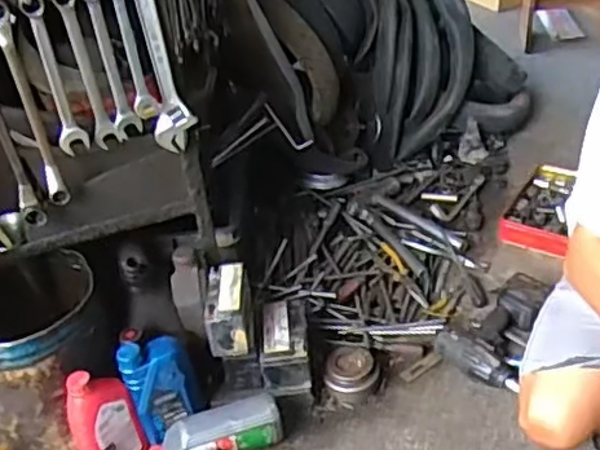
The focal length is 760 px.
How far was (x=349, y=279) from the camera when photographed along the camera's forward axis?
1580 mm

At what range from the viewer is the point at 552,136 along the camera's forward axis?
2057 millimetres

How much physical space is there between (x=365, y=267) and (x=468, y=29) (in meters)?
0.640

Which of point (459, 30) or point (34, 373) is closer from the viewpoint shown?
point (34, 373)

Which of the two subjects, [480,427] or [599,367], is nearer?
[599,367]

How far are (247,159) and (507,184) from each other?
0.637 m

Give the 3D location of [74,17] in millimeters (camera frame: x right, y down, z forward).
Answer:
(-314, -289, 1073)

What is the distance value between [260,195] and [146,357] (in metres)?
0.563

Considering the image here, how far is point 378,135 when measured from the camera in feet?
6.129

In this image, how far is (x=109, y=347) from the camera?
1307 mm

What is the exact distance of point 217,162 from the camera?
161.4 centimetres

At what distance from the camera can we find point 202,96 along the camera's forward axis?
53.19 inches

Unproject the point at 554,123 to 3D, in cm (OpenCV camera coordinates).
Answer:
(69.3, -27.6, 207.7)

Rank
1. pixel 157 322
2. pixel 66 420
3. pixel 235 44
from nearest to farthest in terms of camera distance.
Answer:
1. pixel 66 420
2. pixel 157 322
3. pixel 235 44

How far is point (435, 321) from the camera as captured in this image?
151.4cm

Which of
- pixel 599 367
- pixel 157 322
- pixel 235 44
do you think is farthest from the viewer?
pixel 235 44

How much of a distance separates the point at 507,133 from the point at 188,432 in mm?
1158

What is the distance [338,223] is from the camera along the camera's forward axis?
5.596 feet

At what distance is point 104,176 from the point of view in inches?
48.07

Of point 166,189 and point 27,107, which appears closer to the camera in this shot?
point 27,107

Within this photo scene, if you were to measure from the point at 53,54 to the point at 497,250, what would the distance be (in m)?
1.018

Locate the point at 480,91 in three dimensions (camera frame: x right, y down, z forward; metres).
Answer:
(0.468, -0.347, 1.983)

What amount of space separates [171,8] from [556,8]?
1.608m
